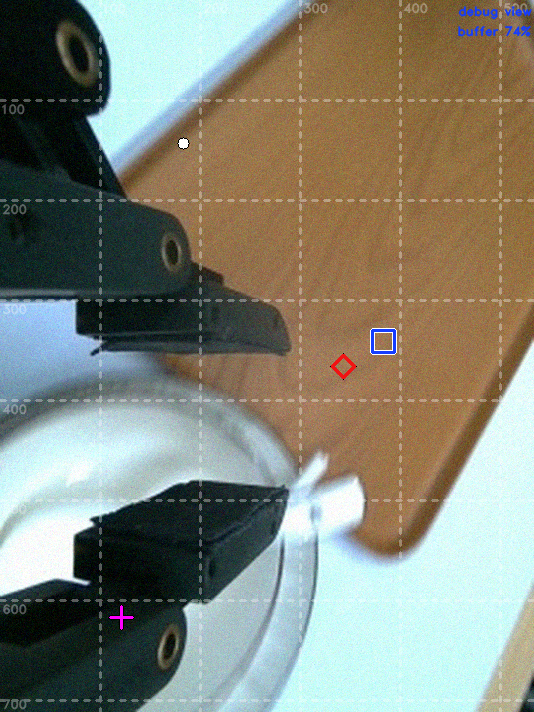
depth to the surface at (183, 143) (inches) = 9
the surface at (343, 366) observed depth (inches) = 11
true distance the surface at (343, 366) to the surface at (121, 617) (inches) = 9
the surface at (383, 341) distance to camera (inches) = 12
